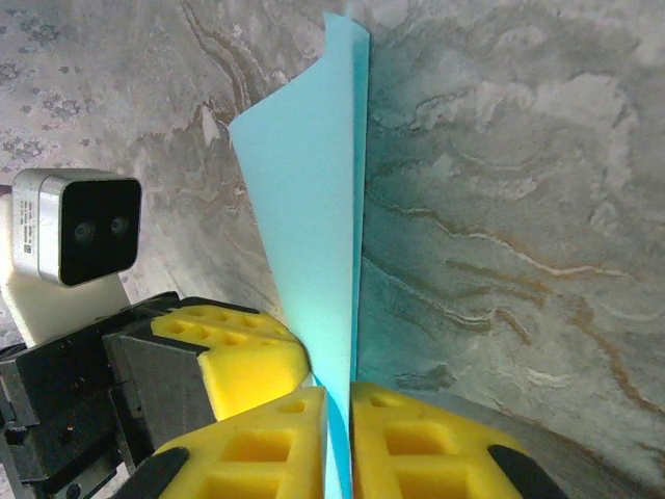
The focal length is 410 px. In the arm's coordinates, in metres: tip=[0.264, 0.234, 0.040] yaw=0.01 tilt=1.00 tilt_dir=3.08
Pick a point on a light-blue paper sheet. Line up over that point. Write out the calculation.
Light-blue paper sheet: at (298, 142)
Spot straight below the gripper: (418, 364)
Error right in the image ≈ -0.049 m
Error up in the image ≈ 0.052 m
Image right, in the arm's axes = (cos(yaw), sin(yaw)) = (cos(0.01), sin(0.01)) = (1.000, 0.010)
Image up, in the arm's axes = (-sin(yaw), cos(yaw)) = (-0.010, 1.000)
Move = error right × image right + error up × image up = -0.049 × (1.000, 0.010) + 0.052 × (-0.010, 1.000) = (-0.050, 0.052) m
Goal = tip + move = (0.264, 0.234) + (-0.050, 0.052) = (0.214, 0.286) m
Distance to move = √((-0.050)² + 0.052²) = 0.072 m
Lined up before moving (within 0.02 m)? 0.072 ≥ 0.02, so no
